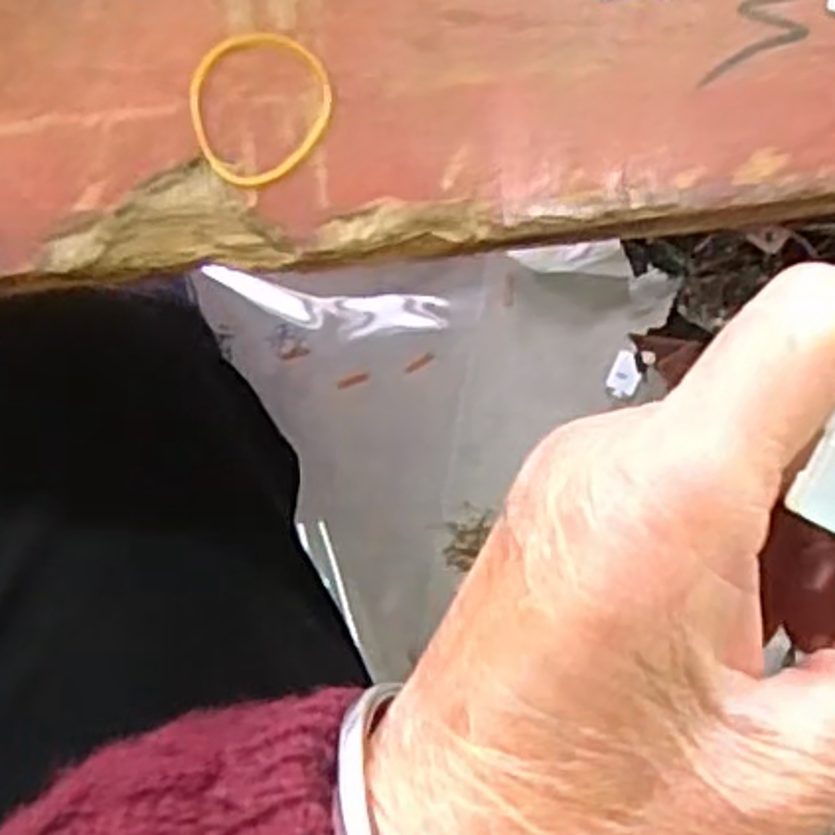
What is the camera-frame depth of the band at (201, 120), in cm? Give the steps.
Edges: (260, 31), (260, 191)
Physical span parallel to the image plane ~ 3.2 cm
Apparent span = 191 - 31 = 160 px
Focal length ~ 1130 px
Depth = focal length * physical span / apparent span = 1130 * 3.2 / 160 = 22.6 cm
